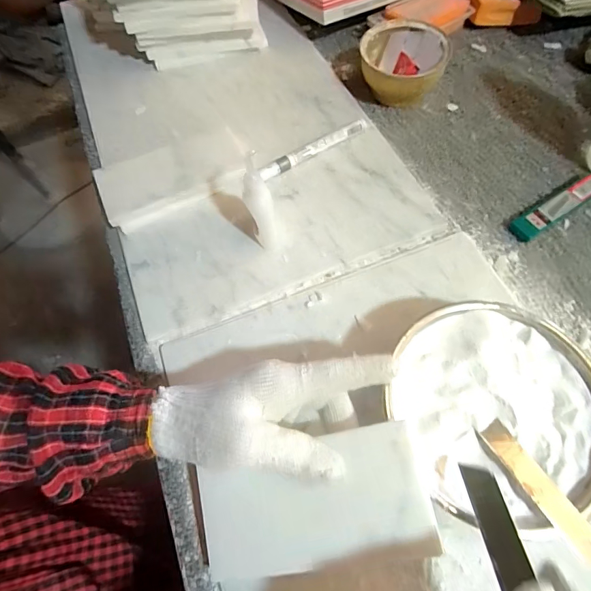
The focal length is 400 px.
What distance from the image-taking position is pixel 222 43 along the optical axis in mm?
510

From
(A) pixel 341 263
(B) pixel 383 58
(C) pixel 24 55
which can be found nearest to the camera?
(A) pixel 341 263

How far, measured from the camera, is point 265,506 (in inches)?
10.28

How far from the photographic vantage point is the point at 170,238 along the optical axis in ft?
1.291

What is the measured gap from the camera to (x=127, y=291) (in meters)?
0.384

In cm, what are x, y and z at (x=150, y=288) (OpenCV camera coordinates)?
(-13.6, -0.6, 37.6)

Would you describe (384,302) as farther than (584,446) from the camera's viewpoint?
Yes

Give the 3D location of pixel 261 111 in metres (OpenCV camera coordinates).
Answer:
(-0.040, -0.217, 0.470)

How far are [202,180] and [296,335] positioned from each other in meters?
0.182

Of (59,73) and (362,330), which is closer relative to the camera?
(362,330)

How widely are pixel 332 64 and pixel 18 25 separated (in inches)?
78.74

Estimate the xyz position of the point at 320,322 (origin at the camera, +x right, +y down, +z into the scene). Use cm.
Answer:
(2.3, 2.4, 35.3)

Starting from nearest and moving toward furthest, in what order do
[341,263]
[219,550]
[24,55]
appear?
[219,550], [341,263], [24,55]

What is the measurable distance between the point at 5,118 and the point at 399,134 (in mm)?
2005

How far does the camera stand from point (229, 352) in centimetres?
34.0

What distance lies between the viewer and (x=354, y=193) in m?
0.415

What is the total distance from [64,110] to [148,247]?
5.979 ft

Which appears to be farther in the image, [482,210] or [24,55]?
[24,55]

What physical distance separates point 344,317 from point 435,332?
0.086 meters

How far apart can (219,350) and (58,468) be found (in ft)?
0.450

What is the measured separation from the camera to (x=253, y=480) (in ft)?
0.865

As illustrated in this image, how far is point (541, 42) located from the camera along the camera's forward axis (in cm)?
52.8

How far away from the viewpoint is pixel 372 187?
1.371 feet
